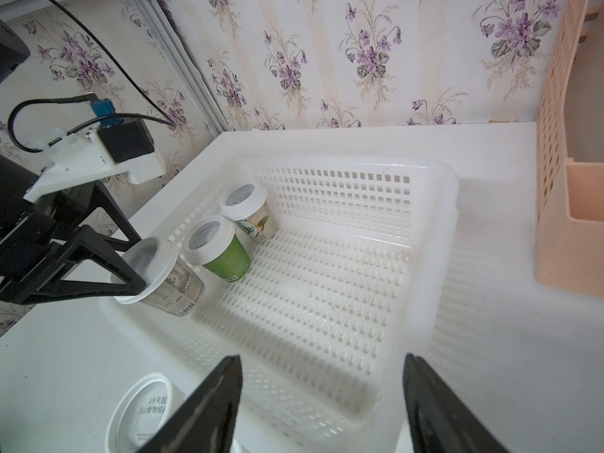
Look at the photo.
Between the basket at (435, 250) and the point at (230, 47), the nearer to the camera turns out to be the basket at (435, 250).
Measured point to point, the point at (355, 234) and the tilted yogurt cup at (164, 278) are 24.2 centimeters apart.
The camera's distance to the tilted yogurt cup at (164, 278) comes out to 27.6 centimeters.
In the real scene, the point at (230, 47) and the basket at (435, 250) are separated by 69.5 centimeters, point to point.
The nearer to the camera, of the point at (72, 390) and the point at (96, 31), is the point at (72, 390).
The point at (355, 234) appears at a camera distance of 36.4 centimeters.
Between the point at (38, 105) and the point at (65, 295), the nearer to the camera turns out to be the point at (65, 295).
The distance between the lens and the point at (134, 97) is 67.7 centimeters.
